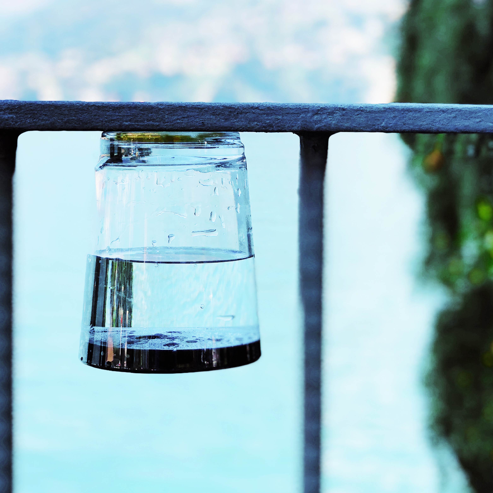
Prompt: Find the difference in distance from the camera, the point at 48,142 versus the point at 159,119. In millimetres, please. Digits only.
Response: 62

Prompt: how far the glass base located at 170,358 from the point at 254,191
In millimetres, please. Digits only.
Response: 94

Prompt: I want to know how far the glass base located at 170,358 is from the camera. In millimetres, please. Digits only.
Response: 391

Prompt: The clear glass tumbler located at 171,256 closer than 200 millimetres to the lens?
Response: No.

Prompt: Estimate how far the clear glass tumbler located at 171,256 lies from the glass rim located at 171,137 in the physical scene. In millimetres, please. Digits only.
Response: 57

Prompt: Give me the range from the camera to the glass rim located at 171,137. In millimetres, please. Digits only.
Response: 396

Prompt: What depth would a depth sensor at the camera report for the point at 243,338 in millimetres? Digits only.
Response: 416

